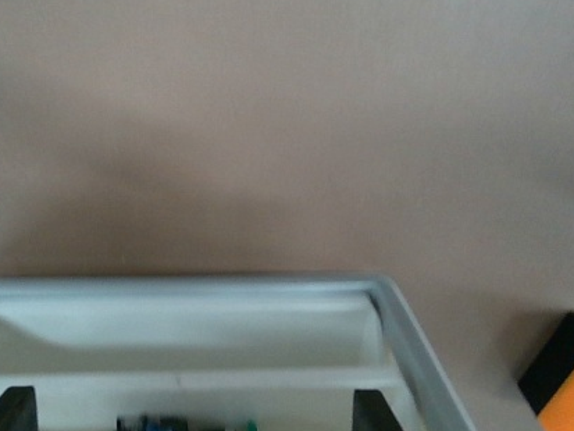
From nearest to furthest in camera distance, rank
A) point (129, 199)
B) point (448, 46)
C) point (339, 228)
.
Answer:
point (448, 46), point (129, 199), point (339, 228)

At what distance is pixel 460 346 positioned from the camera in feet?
1.33

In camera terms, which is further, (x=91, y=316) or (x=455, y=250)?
(x=455, y=250)

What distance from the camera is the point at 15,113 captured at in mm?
290

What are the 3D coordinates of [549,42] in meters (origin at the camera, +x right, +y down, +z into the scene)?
(0.140, -0.093, 0.305)

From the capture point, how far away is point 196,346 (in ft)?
1.16

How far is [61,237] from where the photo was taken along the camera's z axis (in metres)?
0.33

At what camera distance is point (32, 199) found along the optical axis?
1.035 ft

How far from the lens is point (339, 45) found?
29.3 cm

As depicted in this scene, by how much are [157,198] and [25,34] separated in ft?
0.38

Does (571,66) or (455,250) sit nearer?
(571,66)

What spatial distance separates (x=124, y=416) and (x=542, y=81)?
297 millimetres

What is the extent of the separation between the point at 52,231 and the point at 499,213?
283 millimetres

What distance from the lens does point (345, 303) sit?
13.73 inches

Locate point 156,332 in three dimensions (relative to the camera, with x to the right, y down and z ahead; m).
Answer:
(-0.085, 0.076, 0.343)

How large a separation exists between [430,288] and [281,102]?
168mm

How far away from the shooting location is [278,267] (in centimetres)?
35.7

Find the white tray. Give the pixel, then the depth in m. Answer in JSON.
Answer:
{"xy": [177, 289], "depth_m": 0.338}
